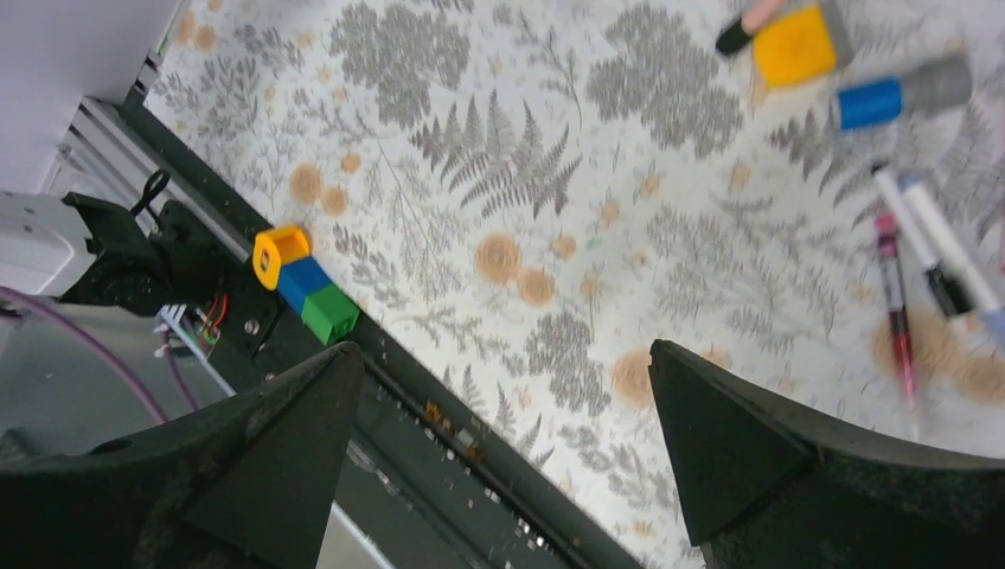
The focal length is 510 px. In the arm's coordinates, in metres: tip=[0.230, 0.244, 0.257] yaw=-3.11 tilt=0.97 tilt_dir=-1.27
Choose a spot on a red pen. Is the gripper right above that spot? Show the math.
Red pen: pixel (891, 273)
Spot straight below the gripper: (631, 326)
Error right in the picture ~ 0.164 m
Error up in the picture ~ 0.035 m
Picture right, in the arm's axes = (cos(yaw), sin(yaw)) = (cos(-3.11), sin(-3.11)) = (-1.000, -0.032)
Picture up, in the arm's axes = (-sin(yaw), cos(yaw)) = (0.032, -1.000)
Move = error right * picture right + error up * picture up = 0.164 * (-1.000, -0.032) + 0.035 * (0.032, -1.000) = (-0.163, -0.040) m
Target = tip + move = (0.230, 0.244) + (-0.163, -0.040) = (0.067, 0.204) m
Length of the move = sqrt((-0.163)**2 + (-0.040)**2) = 0.168 m
Lined up (within 0.02 m)? 0.168 >= 0.02, so no
